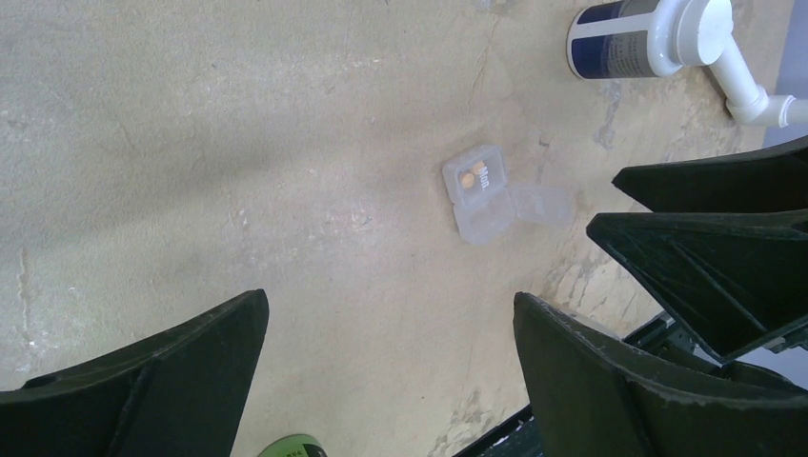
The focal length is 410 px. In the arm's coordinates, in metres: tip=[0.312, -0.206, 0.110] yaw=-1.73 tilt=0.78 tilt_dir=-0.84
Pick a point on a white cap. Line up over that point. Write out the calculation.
White cap: at (705, 24)
Where the gripper would land: (301, 234)
Error right in the picture ≈ 0.216 m
Error up in the picture ≈ 0.119 m
Picture right, in the arm's axes = (cos(yaw), sin(yaw)) = (cos(-1.73), sin(-1.73)) = (-0.159, -0.987)
Picture up, in the arm's axes = (-sin(yaw), cos(yaw)) = (0.987, -0.159)
Move = error right * picture right + error up * picture up = 0.216 * (-0.159, -0.987) + 0.119 * (0.987, -0.159) = (0.083, -0.232) m
New position = tip + move = (0.312, -0.206) + (0.083, -0.232) = (0.395, -0.438) m
Length of the move = sqrt(0.083^2 + (-0.232)^2) = 0.246 m
Lined up before the move (within 0.02 m)? 0.246 >= 0.02, so no
